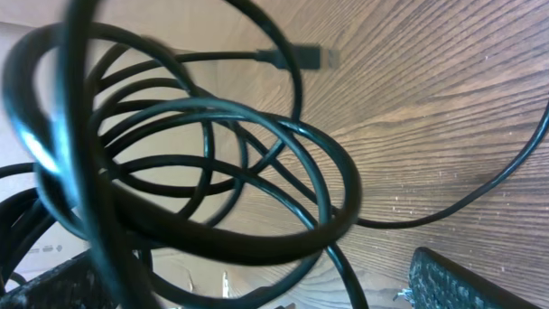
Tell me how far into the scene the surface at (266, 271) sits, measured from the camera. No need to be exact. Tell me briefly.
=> Around 59 centimeters.
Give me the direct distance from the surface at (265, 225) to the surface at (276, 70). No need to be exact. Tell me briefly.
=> Straight line: 30 centimeters.
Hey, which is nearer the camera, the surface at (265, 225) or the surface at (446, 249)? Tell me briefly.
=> Going with the surface at (446, 249).
